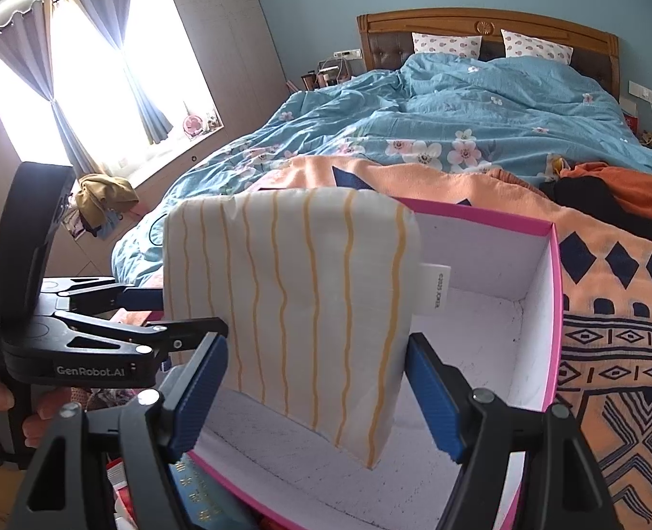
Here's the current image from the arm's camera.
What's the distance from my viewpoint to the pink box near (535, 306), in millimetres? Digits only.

192

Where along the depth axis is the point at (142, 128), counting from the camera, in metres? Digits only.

1.820

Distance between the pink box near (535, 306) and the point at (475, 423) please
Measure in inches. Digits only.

7.1

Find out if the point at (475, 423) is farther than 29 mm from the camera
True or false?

true

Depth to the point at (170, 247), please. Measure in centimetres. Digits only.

18.7

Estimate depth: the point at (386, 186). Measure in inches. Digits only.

17.1

